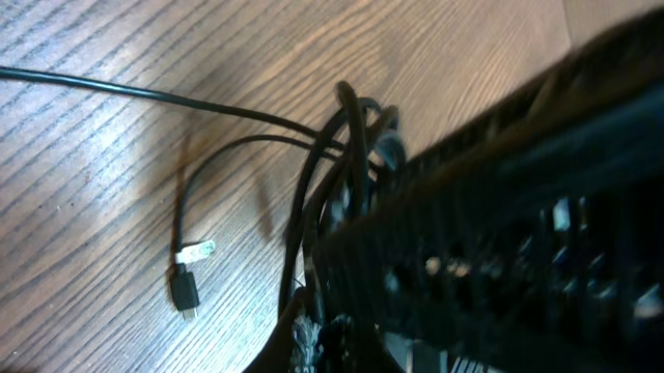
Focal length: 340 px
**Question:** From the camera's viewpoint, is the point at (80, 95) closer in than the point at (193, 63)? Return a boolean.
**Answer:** true

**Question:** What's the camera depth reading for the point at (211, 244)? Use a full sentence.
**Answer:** The range from the camera to the point at (211, 244) is 21.5 centimeters.

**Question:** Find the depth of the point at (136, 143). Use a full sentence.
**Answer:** The camera is separated from the point at (136, 143) by 18.5 centimeters.

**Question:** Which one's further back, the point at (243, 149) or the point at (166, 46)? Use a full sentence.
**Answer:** Of the point at (243, 149) and the point at (166, 46), the one with the larger depth is the point at (243, 149).

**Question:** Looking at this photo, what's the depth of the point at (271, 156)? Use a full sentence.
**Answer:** Measured from the camera, the point at (271, 156) is 24.1 centimeters away.

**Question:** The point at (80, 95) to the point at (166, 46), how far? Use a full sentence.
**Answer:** Measured point to point, the point at (80, 95) and the point at (166, 46) are 5.4 centimeters apart.

